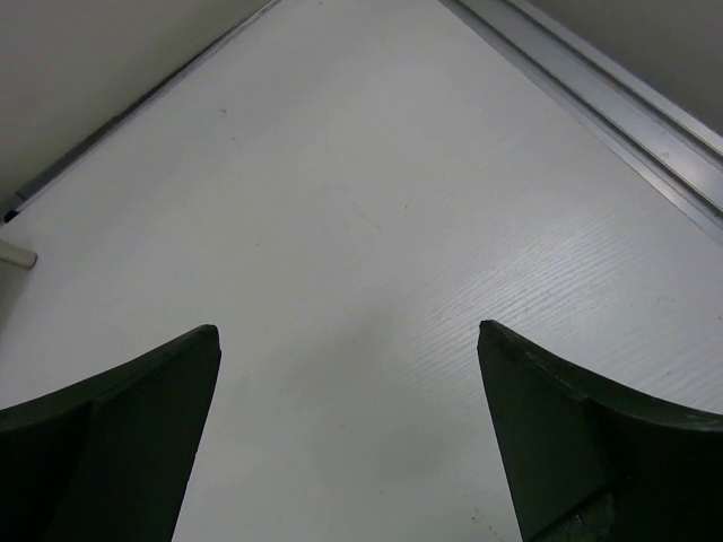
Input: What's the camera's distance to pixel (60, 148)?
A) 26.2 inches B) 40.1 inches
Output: A
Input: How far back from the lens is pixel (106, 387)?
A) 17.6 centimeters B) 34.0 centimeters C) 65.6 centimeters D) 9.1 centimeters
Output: D
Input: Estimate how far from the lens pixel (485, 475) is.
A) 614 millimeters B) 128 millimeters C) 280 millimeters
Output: C
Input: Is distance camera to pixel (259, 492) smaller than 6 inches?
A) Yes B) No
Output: B
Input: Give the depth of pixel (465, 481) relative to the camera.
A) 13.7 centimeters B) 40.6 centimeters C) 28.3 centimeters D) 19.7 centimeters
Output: C
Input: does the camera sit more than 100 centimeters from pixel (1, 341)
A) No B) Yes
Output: A
